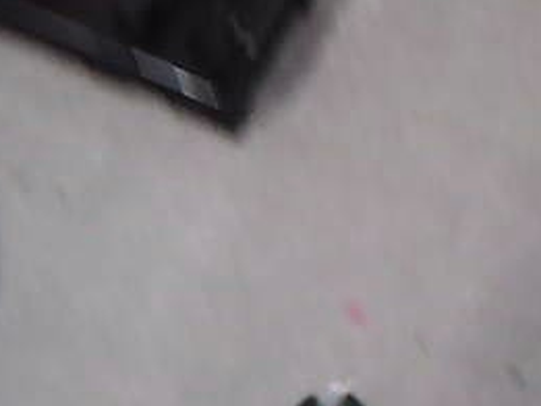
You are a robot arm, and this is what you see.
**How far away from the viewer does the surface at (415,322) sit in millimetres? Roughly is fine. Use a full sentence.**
Measured from the camera, the surface at (415,322) is 486mm away.

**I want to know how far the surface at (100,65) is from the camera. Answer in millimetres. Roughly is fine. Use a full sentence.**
The surface at (100,65) sits 522mm from the camera.

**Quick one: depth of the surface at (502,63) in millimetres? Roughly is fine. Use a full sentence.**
The camera depth at the surface at (502,63) is 585mm.

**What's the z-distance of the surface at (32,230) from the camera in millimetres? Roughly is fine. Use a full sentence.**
The camera depth at the surface at (32,230) is 481mm.

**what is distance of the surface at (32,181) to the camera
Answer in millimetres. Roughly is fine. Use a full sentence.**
The camera sees the surface at (32,181) at a depth of 495mm.

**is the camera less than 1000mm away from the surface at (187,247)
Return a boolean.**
true

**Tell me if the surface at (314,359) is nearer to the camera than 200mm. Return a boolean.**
false

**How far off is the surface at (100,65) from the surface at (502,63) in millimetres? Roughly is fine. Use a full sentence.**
Measured point to point, the surface at (502,63) and the surface at (100,65) are 247mm apart.

